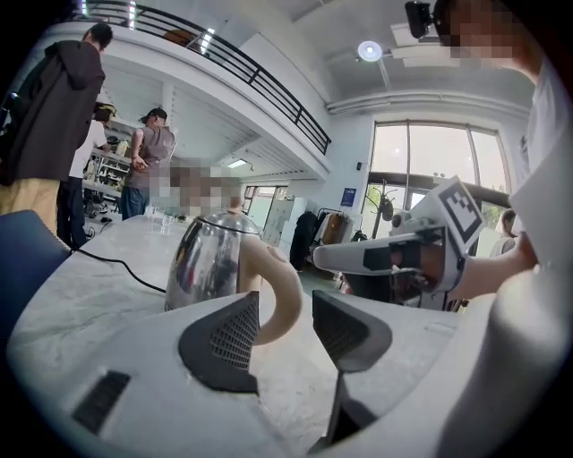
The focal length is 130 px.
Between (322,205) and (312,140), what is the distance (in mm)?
1696

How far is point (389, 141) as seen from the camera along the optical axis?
2.649 m

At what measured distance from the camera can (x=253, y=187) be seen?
19.214ft

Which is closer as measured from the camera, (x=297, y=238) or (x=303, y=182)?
(x=297, y=238)

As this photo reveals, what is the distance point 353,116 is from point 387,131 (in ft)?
3.538

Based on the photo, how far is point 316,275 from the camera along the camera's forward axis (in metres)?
3.084

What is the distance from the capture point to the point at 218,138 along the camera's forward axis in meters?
2.886

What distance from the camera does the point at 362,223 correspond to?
8.873ft

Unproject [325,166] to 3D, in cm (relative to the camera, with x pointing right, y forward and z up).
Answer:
(97.9, 322.7, 154.4)

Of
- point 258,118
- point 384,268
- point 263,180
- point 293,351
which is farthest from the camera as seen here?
point 263,180

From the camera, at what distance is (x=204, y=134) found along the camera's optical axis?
274.9 cm

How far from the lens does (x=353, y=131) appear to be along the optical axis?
10.004ft

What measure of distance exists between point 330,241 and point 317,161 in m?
1.912

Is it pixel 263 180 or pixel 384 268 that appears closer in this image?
pixel 384 268

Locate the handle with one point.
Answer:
(289, 291)

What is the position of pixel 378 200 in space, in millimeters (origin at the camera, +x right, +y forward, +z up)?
(2109, 2763, 607)

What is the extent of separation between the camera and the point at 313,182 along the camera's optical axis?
12.066 feet

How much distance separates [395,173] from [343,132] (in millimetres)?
1841
